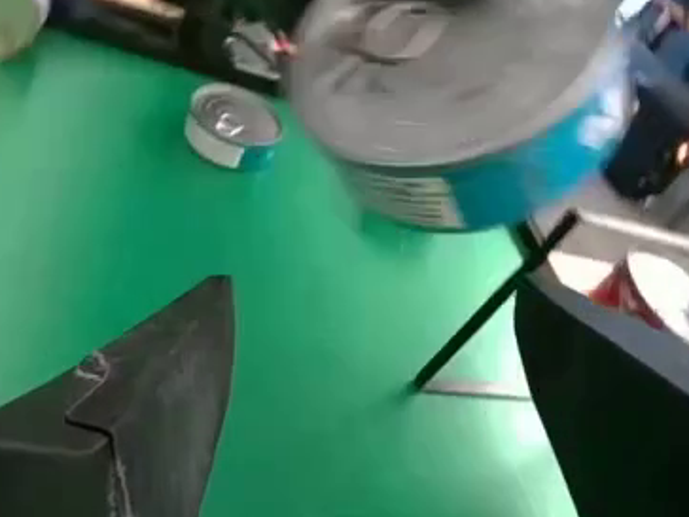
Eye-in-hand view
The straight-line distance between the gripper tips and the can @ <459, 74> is six centimetres.
